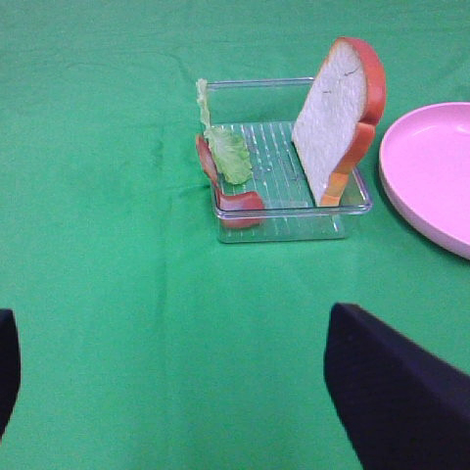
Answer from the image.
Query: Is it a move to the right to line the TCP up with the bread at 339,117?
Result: Yes.
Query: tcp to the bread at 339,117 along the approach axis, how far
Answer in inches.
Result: 12.8 inches or so.
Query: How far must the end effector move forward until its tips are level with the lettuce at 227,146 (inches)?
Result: 15.4 inches.
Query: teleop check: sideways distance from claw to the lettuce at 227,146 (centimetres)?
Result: It comes to 6.5 centimetres to the right.
